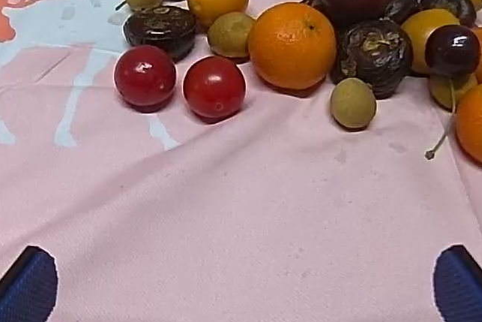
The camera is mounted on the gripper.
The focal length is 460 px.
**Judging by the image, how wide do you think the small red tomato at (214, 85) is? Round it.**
approximately 1 in

